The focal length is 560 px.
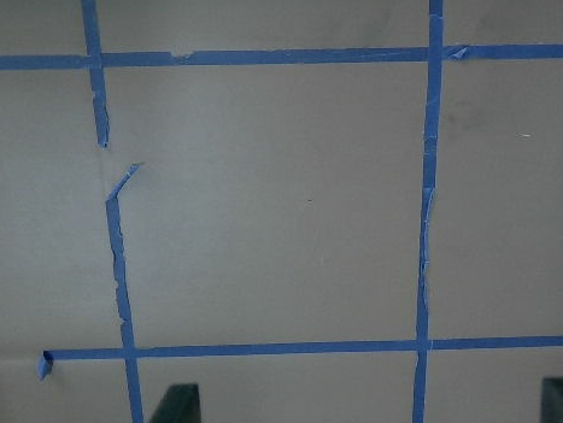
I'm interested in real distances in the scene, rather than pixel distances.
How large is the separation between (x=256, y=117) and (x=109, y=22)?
0.120 metres

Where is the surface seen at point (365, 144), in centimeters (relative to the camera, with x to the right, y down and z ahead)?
(6.3, -5.1, 41.5)

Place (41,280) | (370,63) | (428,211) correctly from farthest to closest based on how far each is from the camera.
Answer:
(41,280), (428,211), (370,63)

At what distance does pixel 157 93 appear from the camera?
410 millimetres

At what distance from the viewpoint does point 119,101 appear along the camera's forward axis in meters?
0.413

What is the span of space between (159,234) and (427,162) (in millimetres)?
214

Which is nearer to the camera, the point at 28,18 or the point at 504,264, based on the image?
the point at 28,18

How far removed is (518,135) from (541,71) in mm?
49

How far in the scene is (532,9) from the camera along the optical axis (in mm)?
378

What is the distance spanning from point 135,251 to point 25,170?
0.100 m

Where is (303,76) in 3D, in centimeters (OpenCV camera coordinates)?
(1.6, -9.8, 40.1)

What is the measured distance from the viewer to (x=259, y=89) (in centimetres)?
40.6

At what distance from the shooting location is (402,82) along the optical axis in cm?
39.9

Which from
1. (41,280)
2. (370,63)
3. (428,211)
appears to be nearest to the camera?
(370,63)

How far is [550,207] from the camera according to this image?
1.388 ft

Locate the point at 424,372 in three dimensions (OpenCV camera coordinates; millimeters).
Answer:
(122, 138, 474)

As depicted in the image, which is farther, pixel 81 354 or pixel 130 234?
pixel 81 354

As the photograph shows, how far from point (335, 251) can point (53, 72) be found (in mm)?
245

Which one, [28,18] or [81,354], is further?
[81,354]

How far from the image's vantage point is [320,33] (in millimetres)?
391

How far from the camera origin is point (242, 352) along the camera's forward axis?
18.68 inches

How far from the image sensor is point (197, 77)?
40.5 centimetres

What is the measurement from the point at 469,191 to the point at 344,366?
0.595ft
